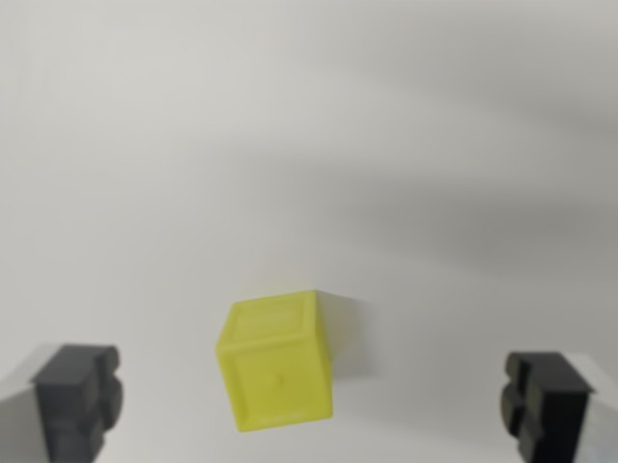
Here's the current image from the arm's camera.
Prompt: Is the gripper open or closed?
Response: The gripper is open.

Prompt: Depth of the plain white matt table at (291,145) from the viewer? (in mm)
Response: 282

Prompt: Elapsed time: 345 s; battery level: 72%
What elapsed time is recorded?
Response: 345 s

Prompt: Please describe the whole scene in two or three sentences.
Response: A single yellow cube with recessed faces rests on a plain, pale grey surface. Two dark gripper fingers enter the view at the lower left and lower right edges. Soft shadows fall across the surface, and no other objects are visible.

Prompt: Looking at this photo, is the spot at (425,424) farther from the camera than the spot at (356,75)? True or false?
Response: true

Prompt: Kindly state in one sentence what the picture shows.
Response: The picture shows a yellow cube on a plain, pale surface, viewed from above with dark gripper fingers at the lower corners.

